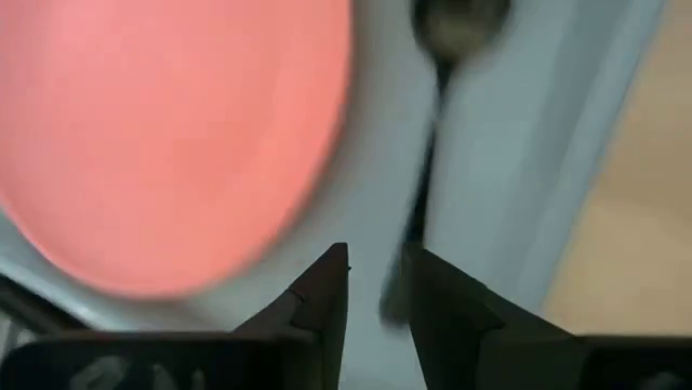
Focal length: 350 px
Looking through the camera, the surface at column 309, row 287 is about 0.071 m away.
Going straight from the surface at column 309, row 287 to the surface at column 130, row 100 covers 0.194 m.
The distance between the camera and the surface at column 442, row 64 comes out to 0.139 m.
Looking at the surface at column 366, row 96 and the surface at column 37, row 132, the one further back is the surface at column 37, row 132.
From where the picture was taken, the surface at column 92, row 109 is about 0.214 m away.
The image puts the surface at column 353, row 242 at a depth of 0.159 m.
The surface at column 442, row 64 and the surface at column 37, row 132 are 0.257 m apart.
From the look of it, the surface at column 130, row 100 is 0.205 m from the camera.
